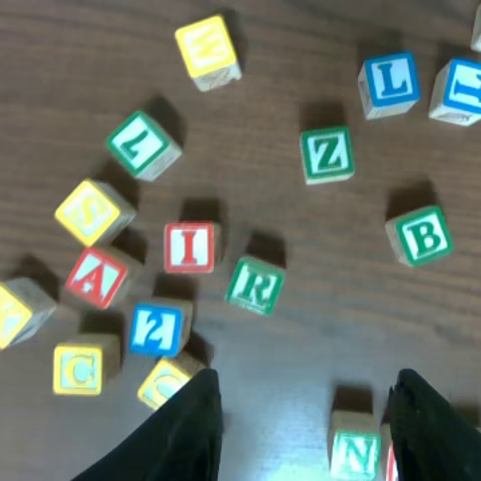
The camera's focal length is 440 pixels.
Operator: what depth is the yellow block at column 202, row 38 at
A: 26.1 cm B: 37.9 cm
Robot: A
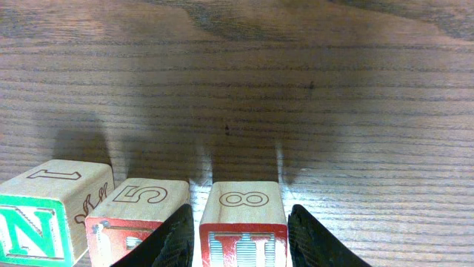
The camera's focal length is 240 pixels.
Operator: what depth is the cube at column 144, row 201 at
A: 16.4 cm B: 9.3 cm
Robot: B
